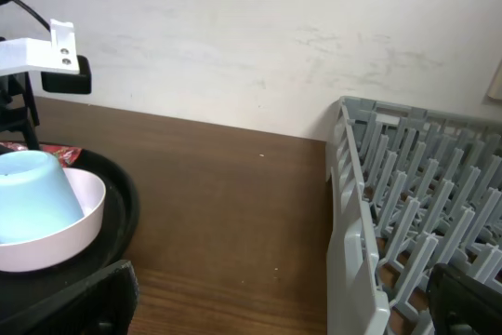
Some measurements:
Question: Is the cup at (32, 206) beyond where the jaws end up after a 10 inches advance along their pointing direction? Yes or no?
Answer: No.

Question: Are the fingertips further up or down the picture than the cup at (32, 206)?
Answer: In the picture, the fingertips appear further down.

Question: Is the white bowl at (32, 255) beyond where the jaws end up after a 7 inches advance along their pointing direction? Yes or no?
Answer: No.

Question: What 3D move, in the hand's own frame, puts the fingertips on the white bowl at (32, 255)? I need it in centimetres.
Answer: Move 21.7 centimetres to the left, 10.9 centimetres down and 13.2 centimetres forward.

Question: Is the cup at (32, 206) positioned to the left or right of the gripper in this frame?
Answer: Left, that's it.

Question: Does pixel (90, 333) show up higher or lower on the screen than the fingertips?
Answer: Pixel (90, 333) is lower in the frame.

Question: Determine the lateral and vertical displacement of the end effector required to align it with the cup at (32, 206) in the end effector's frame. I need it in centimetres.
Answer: To line the gripper up with the cup at (32, 206) in its own frame, it should move 21.4 centimetres to the left and 6.8 centimetres down.

